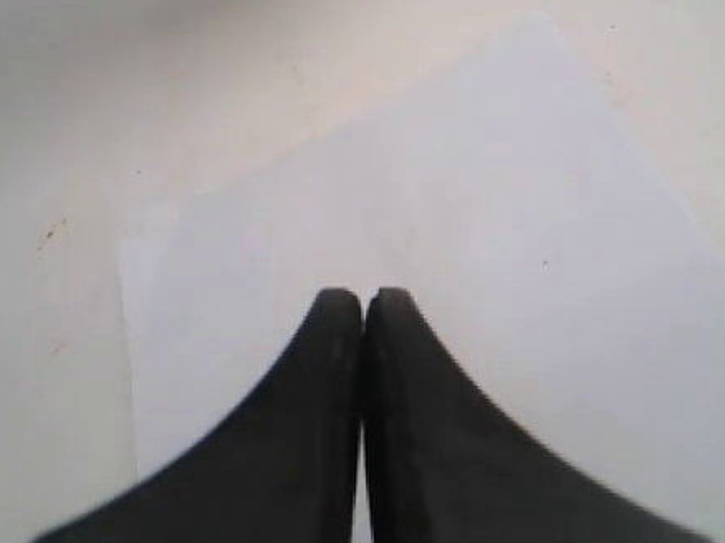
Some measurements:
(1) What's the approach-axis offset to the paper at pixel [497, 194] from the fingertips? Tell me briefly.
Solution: 19 cm in the pointing direction.
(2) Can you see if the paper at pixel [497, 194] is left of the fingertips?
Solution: no
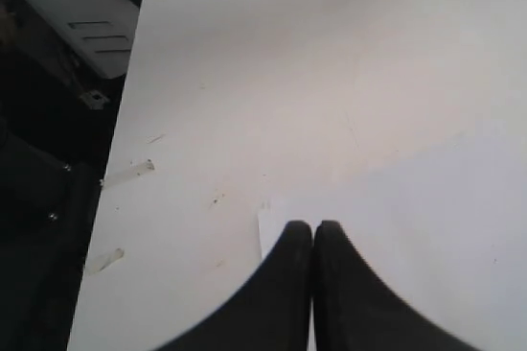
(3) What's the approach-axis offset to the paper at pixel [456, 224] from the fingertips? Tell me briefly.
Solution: 21 cm in the pointing direction.
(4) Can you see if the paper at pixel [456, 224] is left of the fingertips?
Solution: no
